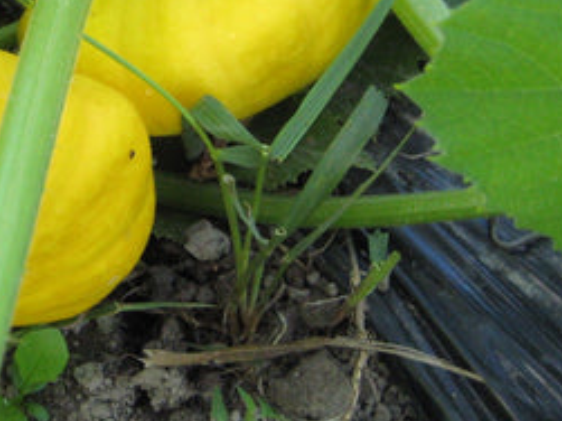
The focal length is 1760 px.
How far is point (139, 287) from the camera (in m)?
0.639
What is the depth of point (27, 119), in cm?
46.6
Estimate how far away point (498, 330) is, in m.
0.614
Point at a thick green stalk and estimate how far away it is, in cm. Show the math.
Position in the image: (332, 209)
Opposite edges: (157, 200), (493, 213)
Apparent span = sqrt((493 - 157)^2 + (213 - 200)^2) = 336 px
Real span ≈ 11.7 cm
Depth = focal length * real span / apparent span = 1760 * 11.7 / 336 = 61.3 cm
